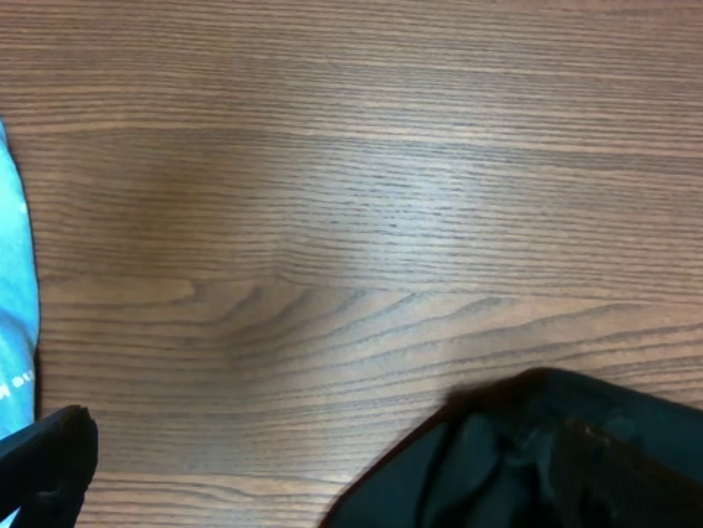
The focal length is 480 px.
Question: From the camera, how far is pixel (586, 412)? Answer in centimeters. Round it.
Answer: Estimated at 28 cm.

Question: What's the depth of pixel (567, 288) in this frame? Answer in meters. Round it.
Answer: Somewhere near 0.30 m.

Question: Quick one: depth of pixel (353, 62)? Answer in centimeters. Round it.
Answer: Maybe 27 cm.

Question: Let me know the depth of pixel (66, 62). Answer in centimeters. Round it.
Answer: 26 cm from the camera.

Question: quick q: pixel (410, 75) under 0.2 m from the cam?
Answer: nope

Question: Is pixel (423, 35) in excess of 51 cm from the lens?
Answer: nope

